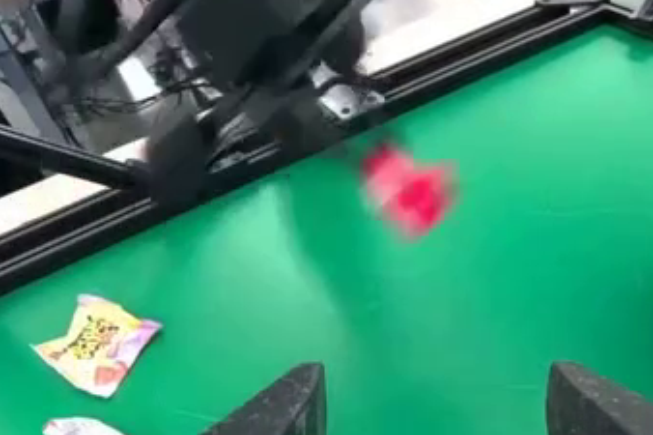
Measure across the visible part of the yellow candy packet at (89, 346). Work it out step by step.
Real size ≈ 6.7 cm
Edge pixels: (67, 378), (119, 306)
Apparent size = √((119 − 67)² + (378 − 306)²) = 89 px
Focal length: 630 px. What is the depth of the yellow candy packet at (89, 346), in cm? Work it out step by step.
Distance from the camera = focal length × real size ÷ apparent size = 630 × 6.7 ÷ 89 = 47.4 cm
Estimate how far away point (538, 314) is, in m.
0.42
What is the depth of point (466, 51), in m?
0.69
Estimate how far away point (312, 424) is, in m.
0.09
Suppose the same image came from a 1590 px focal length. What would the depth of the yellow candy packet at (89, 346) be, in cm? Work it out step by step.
Distance from the camera = focal length × real size ÷ apparent size = 1590 × 6.7 ÷ 89 = 119.7 cm
